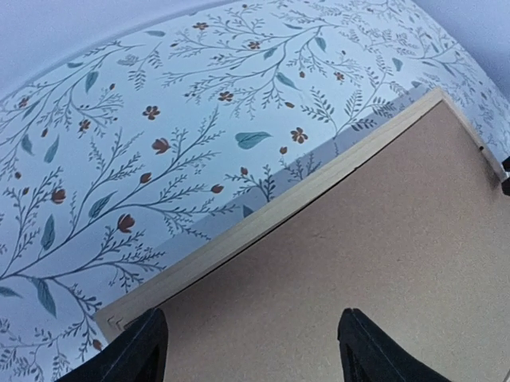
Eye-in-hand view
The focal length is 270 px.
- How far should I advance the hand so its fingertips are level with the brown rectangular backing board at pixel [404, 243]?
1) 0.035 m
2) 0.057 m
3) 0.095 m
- 3) 0.095 m
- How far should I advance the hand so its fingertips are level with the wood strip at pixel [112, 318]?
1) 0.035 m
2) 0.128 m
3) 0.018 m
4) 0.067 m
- 1) 0.035 m
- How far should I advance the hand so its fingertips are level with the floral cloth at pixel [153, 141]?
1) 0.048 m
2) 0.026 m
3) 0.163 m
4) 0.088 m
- 3) 0.163 m
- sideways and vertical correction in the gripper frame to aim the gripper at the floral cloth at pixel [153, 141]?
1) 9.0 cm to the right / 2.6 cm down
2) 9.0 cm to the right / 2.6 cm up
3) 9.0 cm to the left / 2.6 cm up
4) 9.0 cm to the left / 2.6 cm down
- 3) 9.0 cm to the left / 2.6 cm up
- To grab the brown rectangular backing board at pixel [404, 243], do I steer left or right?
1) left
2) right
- 2) right
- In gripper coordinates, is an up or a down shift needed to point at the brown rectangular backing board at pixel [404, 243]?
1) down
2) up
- 1) down
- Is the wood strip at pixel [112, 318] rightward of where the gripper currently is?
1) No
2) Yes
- 1) No
